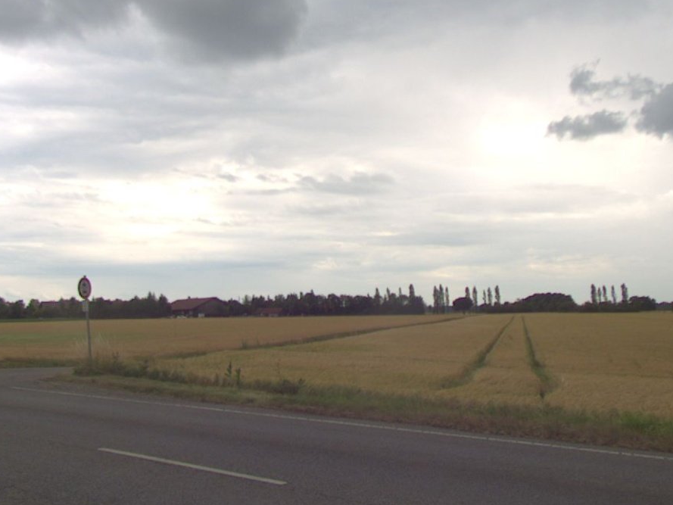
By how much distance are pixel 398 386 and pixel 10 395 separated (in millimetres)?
8905

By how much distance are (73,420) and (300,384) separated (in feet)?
23.6

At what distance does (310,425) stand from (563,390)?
8.47 meters

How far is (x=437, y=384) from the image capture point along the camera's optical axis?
18873 millimetres

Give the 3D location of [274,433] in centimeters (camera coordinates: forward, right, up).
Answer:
(1000, -84, -237)

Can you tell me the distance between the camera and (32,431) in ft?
32.9

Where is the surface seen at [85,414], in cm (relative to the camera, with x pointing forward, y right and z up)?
(1212, -414, -260)

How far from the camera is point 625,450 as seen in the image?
8921 mm

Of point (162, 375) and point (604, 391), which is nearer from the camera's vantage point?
point (604, 391)

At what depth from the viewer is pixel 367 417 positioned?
39.8ft

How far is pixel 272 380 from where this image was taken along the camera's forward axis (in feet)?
61.6

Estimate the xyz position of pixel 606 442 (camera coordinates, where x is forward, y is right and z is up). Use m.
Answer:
(9.42, 3.35, -2.29)

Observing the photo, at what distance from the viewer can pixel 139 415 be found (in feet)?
39.9

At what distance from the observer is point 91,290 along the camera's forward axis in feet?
67.1

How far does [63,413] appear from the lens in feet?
40.4

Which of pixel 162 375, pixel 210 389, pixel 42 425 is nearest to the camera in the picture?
pixel 42 425

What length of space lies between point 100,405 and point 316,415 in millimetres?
4151

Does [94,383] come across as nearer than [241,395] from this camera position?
No

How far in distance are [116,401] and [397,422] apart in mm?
6068

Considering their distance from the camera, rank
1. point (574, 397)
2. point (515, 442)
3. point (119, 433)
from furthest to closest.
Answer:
point (574, 397) > point (119, 433) > point (515, 442)

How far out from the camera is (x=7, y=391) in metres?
16.8

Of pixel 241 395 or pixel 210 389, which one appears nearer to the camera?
pixel 241 395

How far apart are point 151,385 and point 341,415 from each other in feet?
22.6
